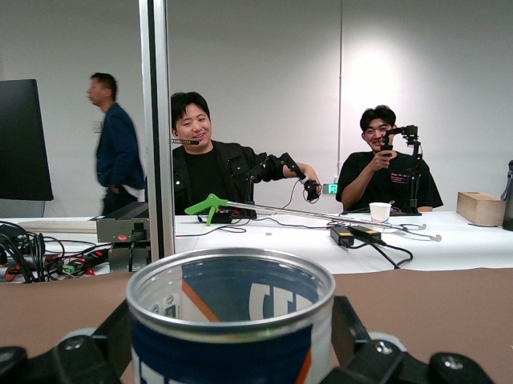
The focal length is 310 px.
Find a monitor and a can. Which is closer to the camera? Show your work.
Monitor: at (24, 162), depth ≈ 82.7 cm
Can: at (223, 315), depth ≈ 14.5 cm
Compare the depths: 14.5 < 82.7
Closer: can
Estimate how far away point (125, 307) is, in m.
0.13
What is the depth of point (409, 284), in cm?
59.8
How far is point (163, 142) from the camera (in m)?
0.55
